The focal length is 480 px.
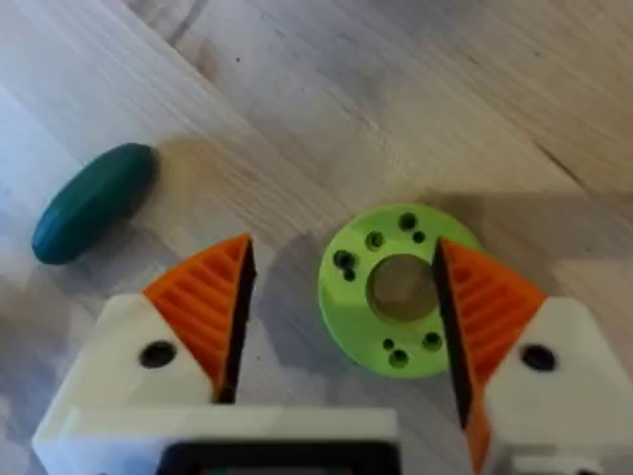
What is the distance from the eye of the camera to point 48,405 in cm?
31.0

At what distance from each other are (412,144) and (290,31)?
0.309 ft

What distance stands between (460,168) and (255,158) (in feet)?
0.374

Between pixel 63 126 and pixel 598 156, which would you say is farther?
pixel 63 126

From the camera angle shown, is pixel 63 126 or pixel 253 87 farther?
pixel 63 126

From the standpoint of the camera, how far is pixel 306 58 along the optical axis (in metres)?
0.268

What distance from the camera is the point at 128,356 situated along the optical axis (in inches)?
5.97

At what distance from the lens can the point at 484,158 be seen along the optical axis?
248mm

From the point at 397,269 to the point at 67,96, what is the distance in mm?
227

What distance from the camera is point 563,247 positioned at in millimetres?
241

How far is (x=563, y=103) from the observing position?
239mm

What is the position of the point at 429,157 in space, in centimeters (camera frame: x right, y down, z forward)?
(6.0, -4.3, 25.5)

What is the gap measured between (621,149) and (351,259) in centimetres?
14.6

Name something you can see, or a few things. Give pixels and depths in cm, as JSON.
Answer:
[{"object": "green disc", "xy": [389, 285], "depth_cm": 25.7}]

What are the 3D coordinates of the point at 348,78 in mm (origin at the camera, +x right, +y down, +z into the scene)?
(18, -87, 263)

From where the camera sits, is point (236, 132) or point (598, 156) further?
point (236, 132)

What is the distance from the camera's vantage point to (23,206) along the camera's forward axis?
31.1 cm

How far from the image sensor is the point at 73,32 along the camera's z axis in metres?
0.301
